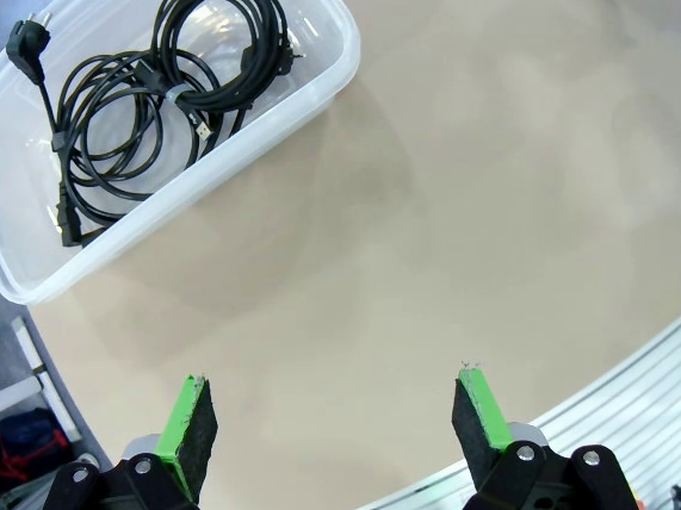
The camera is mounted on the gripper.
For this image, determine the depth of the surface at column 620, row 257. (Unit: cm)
Roughly 36.8 centimetres.
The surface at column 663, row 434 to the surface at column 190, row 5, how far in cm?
I get 84.5 centimetres.
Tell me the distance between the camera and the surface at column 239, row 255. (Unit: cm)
37.7 centimetres or so.
